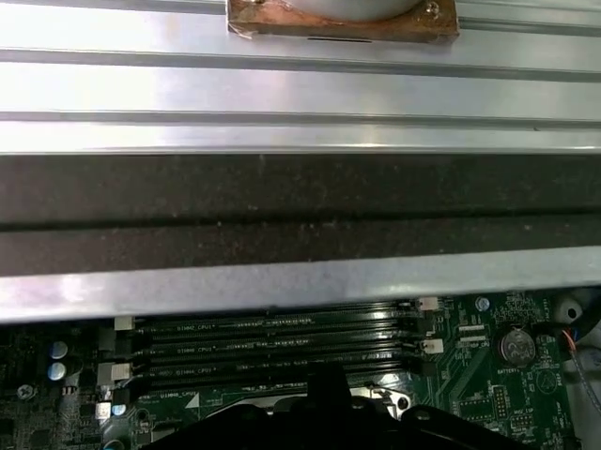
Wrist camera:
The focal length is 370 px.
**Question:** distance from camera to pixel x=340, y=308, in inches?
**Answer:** 7.5 inches

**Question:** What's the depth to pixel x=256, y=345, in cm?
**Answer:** 18.2 centimetres

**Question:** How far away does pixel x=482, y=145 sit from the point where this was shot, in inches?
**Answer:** 10.1 inches

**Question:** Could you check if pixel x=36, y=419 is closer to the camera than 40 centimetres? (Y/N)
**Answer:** Y

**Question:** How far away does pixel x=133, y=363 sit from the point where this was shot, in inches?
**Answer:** 6.4 inches

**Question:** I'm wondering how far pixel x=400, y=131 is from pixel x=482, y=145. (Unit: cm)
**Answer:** 6.0 centimetres

